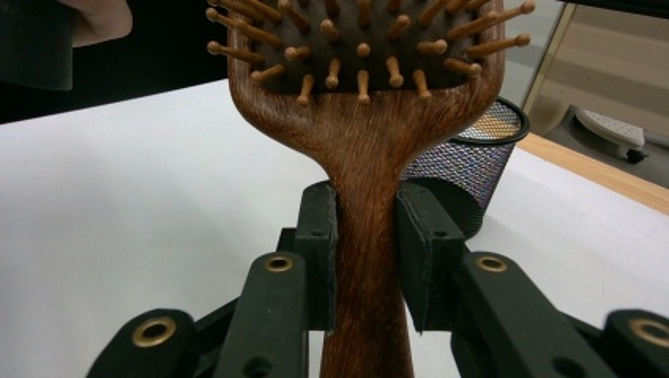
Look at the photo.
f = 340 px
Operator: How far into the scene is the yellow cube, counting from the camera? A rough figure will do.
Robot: Not visible
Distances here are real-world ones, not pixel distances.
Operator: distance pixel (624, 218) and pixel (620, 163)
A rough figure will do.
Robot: 158 cm
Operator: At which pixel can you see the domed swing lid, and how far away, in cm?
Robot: Not found
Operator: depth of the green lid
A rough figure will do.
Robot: Not in frame
